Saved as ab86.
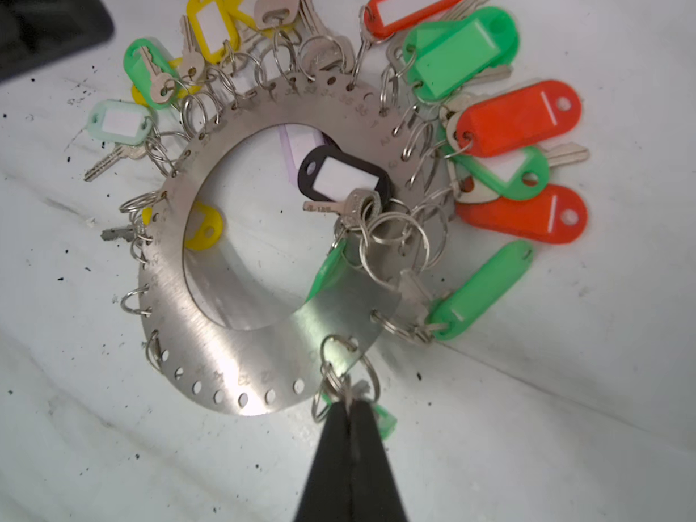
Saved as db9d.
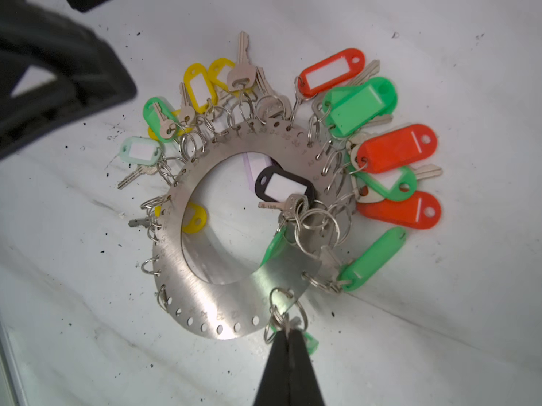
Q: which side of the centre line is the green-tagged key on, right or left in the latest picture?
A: Right
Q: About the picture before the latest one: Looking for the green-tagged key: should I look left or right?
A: Right
